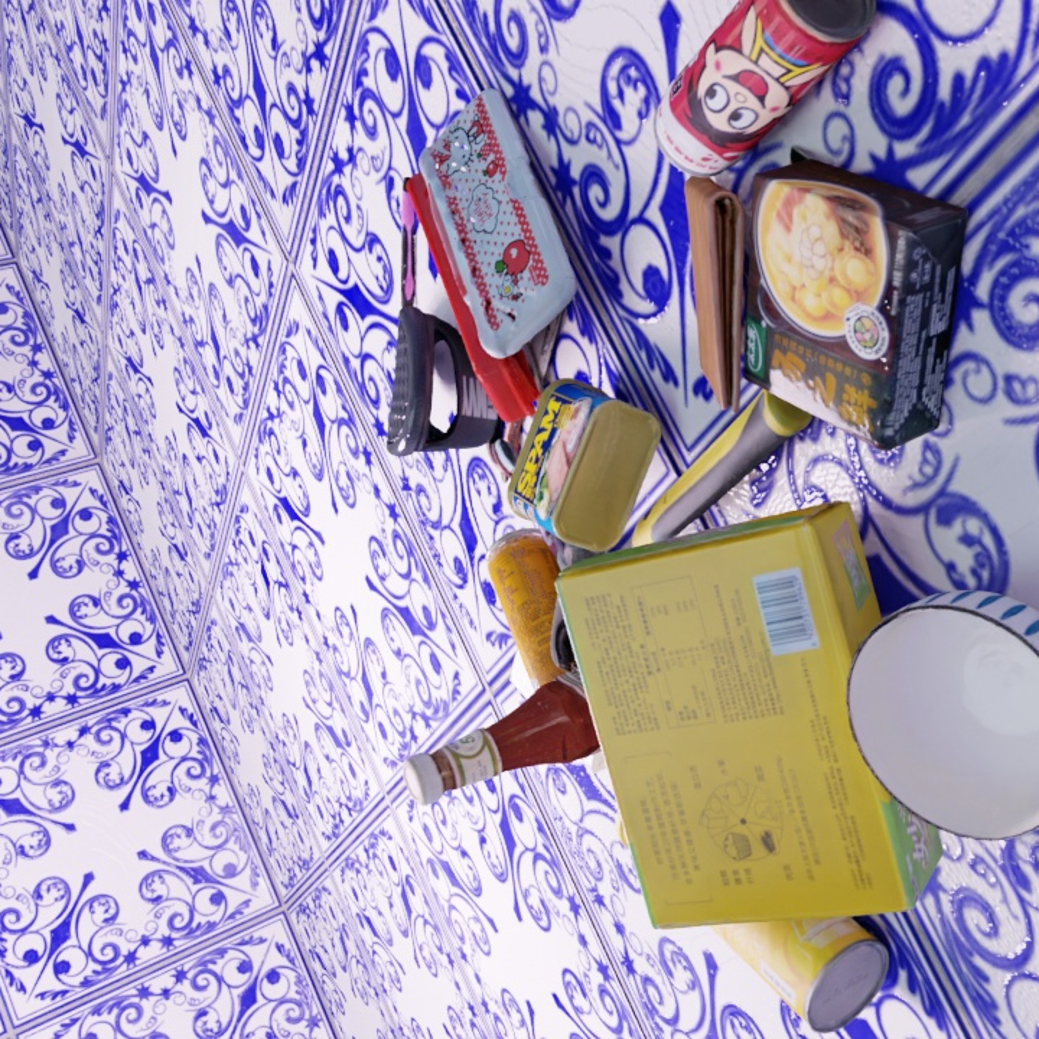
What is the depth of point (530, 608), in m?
0.992
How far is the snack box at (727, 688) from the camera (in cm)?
71.8
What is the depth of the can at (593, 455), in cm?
87.1
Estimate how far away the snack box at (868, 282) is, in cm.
65.6
